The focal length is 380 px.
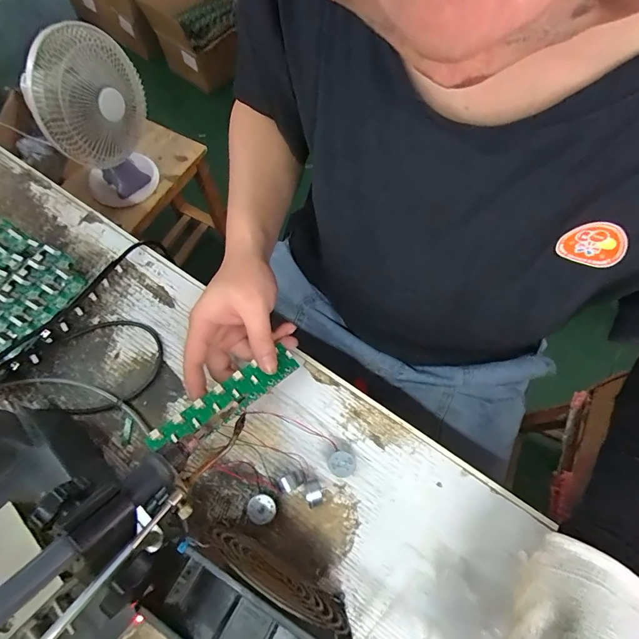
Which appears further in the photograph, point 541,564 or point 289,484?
point 289,484

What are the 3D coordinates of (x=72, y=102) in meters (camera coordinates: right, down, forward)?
(-0.394, -0.346, 0.606)

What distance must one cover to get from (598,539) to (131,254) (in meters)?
0.48

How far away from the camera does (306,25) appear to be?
0.27m

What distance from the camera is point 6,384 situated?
36.9 cm

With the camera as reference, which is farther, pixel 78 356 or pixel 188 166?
pixel 188 166

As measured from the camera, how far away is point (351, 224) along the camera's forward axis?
0.41 meters

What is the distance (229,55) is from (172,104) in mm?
281

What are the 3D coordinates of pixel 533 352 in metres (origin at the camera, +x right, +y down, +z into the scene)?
(0.282, 0.043, 0.500)

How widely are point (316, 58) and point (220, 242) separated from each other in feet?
3.19

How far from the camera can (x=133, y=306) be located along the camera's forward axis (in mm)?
406

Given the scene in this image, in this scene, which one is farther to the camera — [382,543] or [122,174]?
[122,174]

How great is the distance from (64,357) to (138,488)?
0.24 metres

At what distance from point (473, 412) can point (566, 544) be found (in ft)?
0.80

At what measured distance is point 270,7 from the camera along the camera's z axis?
0.28 m

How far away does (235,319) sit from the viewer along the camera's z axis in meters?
0.34

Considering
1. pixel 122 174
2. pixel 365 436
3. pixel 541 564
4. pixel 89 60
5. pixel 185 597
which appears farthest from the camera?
pixel 122 174

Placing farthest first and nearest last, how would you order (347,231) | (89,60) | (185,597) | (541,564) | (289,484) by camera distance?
(89,60)
(347,231)
(289,484)
(541,564)
(185,597)

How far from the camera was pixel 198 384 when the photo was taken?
328mm

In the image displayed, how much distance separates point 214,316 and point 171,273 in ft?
0.42

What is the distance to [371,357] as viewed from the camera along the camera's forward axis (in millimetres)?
497

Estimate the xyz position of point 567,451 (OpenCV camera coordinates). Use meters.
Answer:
(0.439, 0.233, 0.673)

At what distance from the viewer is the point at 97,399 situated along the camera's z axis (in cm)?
36.7
